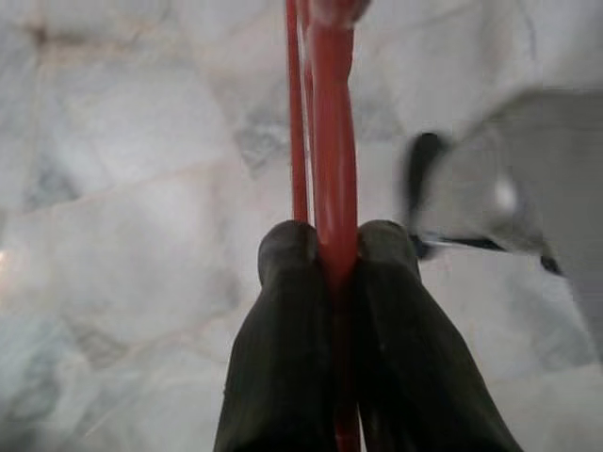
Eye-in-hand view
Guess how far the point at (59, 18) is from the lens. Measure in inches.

22.4 inches

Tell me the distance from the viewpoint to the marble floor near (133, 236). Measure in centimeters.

62.4 centimeters

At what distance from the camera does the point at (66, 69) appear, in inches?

22.9 inches

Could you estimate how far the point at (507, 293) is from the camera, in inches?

23.4 inches

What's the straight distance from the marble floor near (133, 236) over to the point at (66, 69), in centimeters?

27.8 centimeters

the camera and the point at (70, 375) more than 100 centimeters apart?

no

